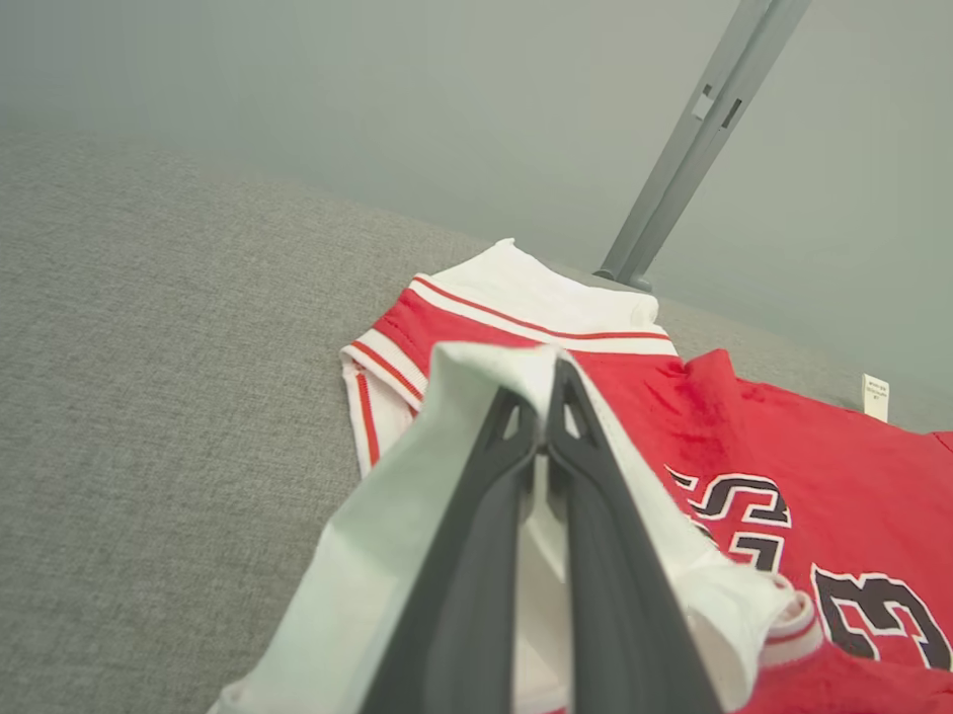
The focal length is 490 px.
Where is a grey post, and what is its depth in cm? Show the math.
Location: (699, 133)
Edge pixels: (677, 122), (722, 147)
Span in pixels = √((722 - 677)² + (147 - 122)²) = 51 px
Actual span ≈ 6.2 cm
Depth = focal length · actual span / span in pixels = 490 · 6.2 / 51 = 59.6 cm
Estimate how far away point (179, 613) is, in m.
0.123
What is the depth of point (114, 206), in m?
0.227
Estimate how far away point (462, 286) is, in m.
0.271
